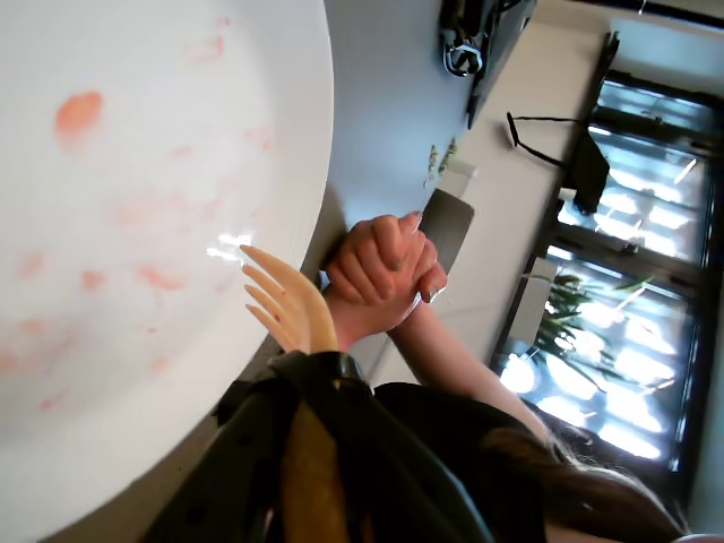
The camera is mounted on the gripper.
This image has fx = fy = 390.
plate position in the image	135,68
depth reading for pixel 94,141	140 mm
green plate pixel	not in the image
camera-to-pixel 344,291 distance	355 mm
